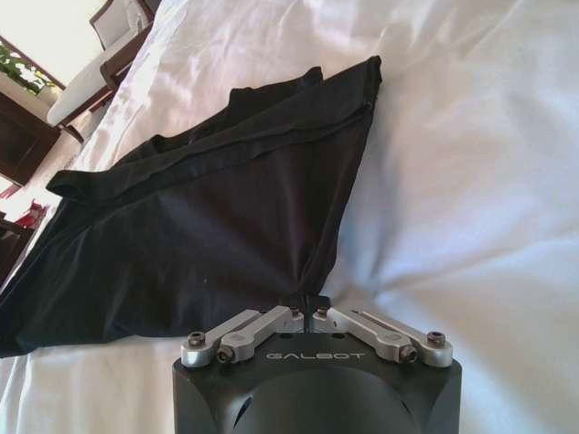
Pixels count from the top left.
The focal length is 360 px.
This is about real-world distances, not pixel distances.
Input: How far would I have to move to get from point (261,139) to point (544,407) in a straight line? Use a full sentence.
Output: From point (261,139) to point (544,407) it is 0.307 m.
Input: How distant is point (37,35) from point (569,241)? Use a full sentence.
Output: Measured point to point, point (569,241) and point (37,35) are 4.649 m apart.
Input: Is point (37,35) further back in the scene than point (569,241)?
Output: Yes.
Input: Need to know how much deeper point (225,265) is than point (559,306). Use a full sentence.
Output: Along the viewing axis, point (225,265) lies beyond point (559,306) by 0.143 m.
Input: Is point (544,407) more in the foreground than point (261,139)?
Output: Yes.
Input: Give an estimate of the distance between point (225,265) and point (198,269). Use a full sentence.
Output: Point (198,269) lies at a distance from point (225,265) of about 0.035 m.
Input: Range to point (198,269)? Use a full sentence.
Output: The distance between the camera and point (198,269) comes out to 0.329 m.
